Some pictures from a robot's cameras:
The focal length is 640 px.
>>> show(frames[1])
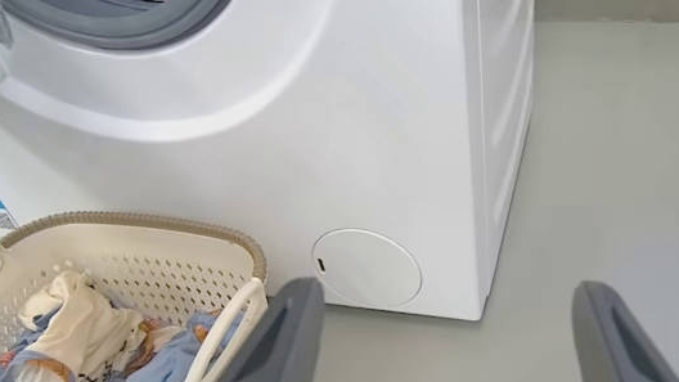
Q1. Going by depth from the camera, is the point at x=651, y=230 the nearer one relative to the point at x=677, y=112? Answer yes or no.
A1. yes

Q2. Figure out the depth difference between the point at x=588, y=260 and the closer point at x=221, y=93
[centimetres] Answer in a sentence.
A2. My estimate is 10.1 cm.

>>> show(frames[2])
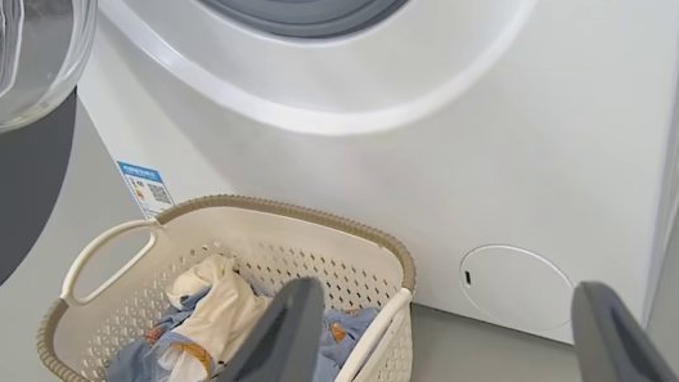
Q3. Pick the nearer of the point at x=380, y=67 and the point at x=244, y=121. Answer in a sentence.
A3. The point at x=380, y=67 is closer.

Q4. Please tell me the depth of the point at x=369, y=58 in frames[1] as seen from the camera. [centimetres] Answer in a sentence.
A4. The depth is 43.9 cm.

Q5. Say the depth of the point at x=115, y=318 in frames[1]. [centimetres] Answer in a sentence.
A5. I'd estimate 60.3 cm.

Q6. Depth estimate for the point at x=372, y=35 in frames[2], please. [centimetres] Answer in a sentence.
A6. That's 46.3 cm.

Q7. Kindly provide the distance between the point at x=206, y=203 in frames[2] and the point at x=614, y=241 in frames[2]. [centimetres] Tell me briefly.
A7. Just about 37.3 cm.

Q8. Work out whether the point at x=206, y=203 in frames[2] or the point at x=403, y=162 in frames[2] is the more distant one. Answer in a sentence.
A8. That would be the point at x=206, y=203 in frames[2].

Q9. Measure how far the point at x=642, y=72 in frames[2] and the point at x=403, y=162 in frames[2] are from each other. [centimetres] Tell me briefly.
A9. Roughly 19.9 cm in a straight line.

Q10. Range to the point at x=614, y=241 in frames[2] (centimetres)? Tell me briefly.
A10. About 42.8 cm from the camera.

